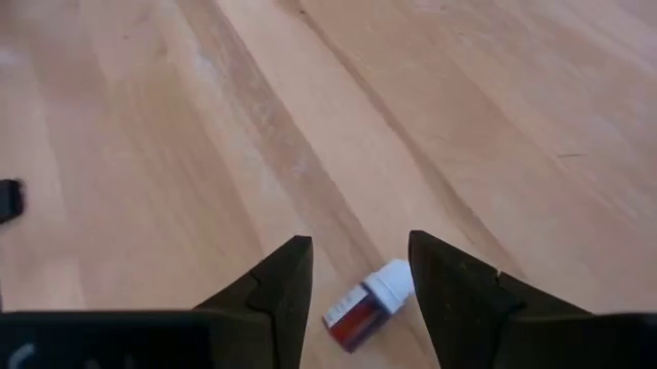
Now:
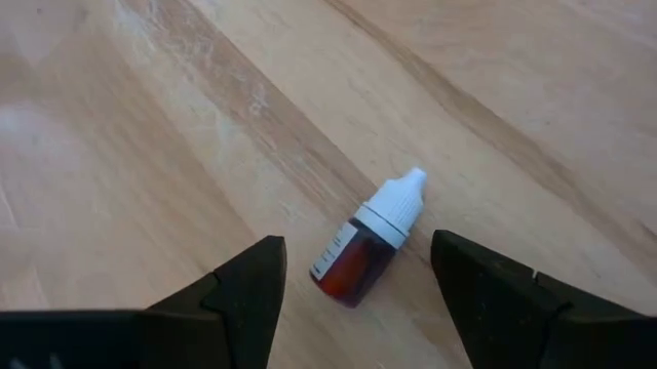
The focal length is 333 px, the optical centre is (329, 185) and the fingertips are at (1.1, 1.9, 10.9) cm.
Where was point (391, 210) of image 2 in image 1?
[394, 282]
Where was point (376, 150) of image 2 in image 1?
[389, 230]
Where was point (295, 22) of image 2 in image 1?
[342, 110]
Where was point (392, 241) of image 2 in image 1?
[390, 306]
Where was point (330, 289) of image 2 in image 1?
[336, 335]
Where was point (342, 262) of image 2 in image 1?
[350, 317]
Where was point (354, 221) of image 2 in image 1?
[364, 285]
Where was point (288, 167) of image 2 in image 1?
[315, 226]
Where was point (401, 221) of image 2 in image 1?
[399, 293]
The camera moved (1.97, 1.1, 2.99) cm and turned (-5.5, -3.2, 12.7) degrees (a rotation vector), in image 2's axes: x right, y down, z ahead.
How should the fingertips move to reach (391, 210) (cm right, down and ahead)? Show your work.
Same point in image 1: (394, 282)
Lens distortion: small
Corrected for the turn = (394, 282) rotated by (5.5, 3.2, -12.7) degrees = (428, 231)
Parallax in x = 428 - 391 = 37 px
Pixels from centre = 428 - 329 = 99 px
Depth = (focal length * move right - pixels from centre * move ahead) / parallax = (333 * 1.97 - 99 * 2.99) / 37 = (656.01 - 296.01) / 37 = 360 / 37 = 9.7 cm
Right of the camera = (x - centre x) * depth / focal length = (391 - 329) * 9.7 / 333 = 1.8 cm
Down from the camera = (y - centre y) * depth / focal length = (210 - 185) * 9.7 / 333 = 0.7 cm
Offset = (right, down, depth) - fingertips = (1.8, 0.7, 9.7) - (1.1, 1.9, 10.9) = (0.7, -1.2, -1.2) cm
Is that point where the fingertips would close? maybe
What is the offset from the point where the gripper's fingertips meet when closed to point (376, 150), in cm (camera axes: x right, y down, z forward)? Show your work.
Same point in image 1: (389, 230)
Lens distortion: small
Corrected for the turn = (389, 230) rotated by (5.5, 3.2, -12.7) degrees = (413, 182)
Parallax in x = 413 - 376 = 37 px
Pixels from centre = 413 - 329 = 84 px
Depth = (focal length * move right - pixels from centre * move ahead) / parallax = (333 * 1.97 - 84 * 2.99) / 37 = (656.01 - 251.16) / 37 = 404.85 / 37 = 10.9 cm
Right of the camera = (x - centre x) * depth / focal length = (376 - 329) * 10.9 / 333 = 1.5 cm
Down from the camera = (y - centre y) * depth / focal length = (150 - 185) * 10.9 / 333 = -1.1 cm
Offset = (right, down, depth) - fingertips = (1.5, -1.1, 10.9) - (1.1, 1.9, 10.9) = (0.4, -3.0, 0.0) cm
Is that point where the fingertips would close? no
